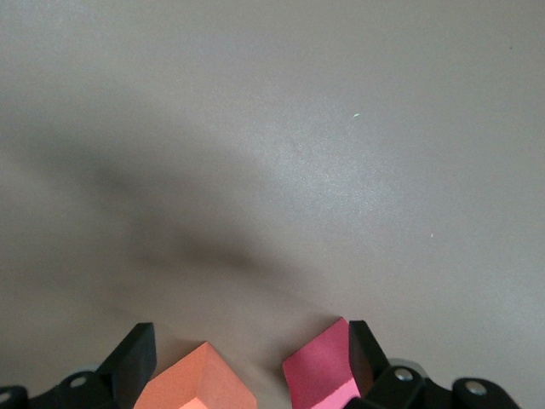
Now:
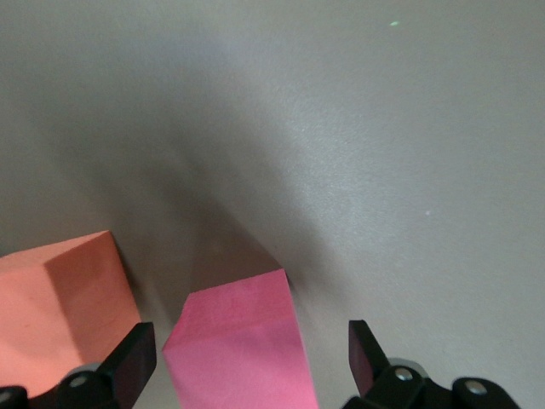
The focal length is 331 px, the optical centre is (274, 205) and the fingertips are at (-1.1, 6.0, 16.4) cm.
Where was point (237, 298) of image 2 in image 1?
[323, 357]
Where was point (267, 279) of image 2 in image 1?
[336, 331]
